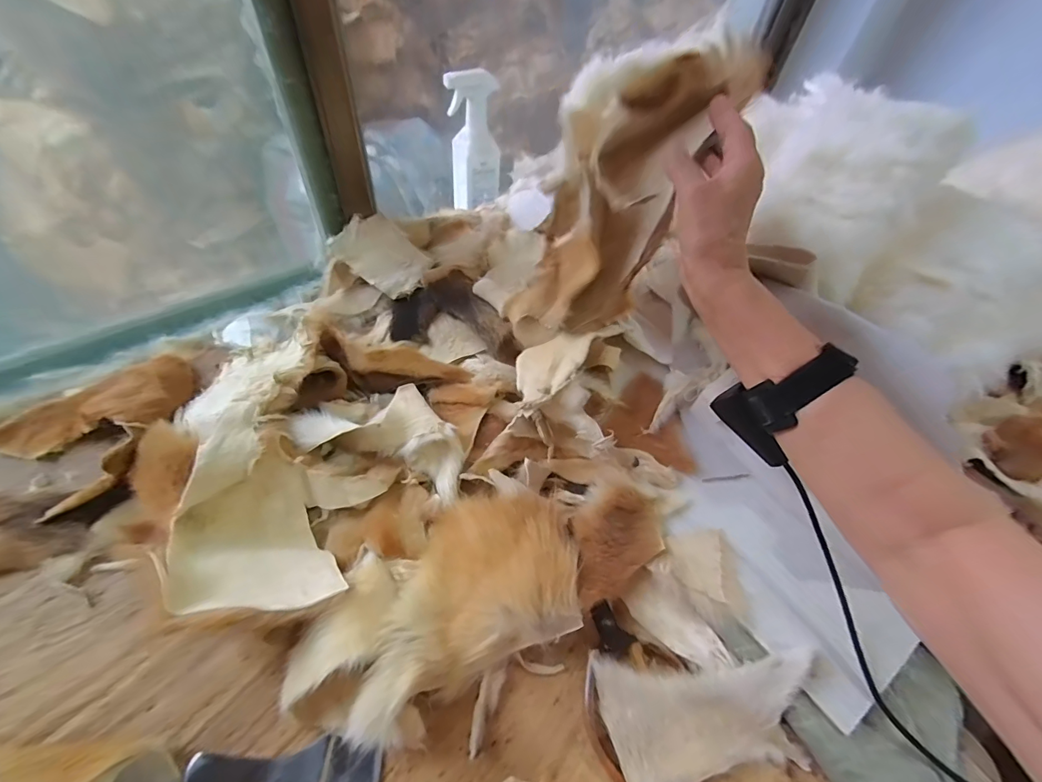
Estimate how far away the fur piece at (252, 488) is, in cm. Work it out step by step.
Edge pixels: (258, 345), (293, 611)
Actual size ≈ 24.8 cm
Size in the image = √((293 − 258)² + (611 − 345)²) = 268 px
Focal length ≈ 440 px
Depth = focal length × actual size ÷ size in the image = 440 × 24.8 ÷ 268 = 40.7 cm
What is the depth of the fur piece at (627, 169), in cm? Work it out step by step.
Edge pixels: (715, 27), (520, 339)
Actual size ≈ 36.1 cm
Size in the image = √((715 − 520)² + (339 − 27)²) = 368 px
Depth = focal length × actual size ÷ size in the image = 440 × 36.1 ÷ 368 = 43.2 cm
